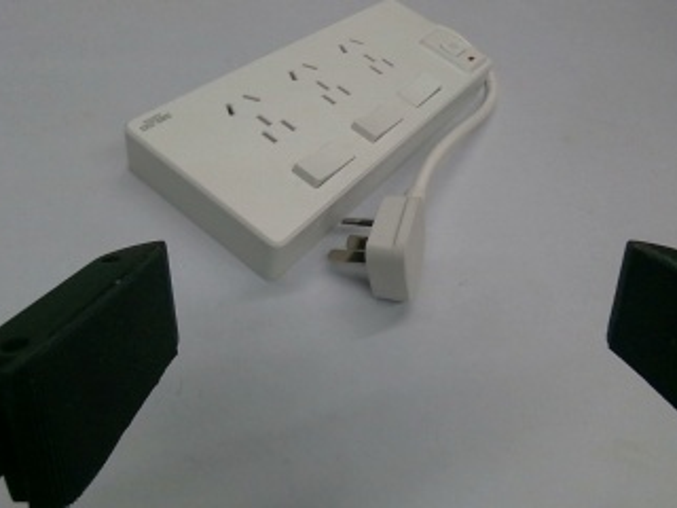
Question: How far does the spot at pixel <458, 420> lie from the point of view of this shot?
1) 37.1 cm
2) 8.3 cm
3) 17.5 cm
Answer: 3) 17.5 cm

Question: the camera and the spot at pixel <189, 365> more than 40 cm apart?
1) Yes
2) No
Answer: 2) No

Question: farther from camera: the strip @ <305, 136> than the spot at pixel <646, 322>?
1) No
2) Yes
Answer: 2) Yes

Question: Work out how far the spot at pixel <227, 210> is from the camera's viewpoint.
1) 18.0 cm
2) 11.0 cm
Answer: 1) 18.0 cm

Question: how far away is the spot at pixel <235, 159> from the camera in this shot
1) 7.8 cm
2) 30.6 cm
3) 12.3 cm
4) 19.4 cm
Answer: 4) 19.4 cm

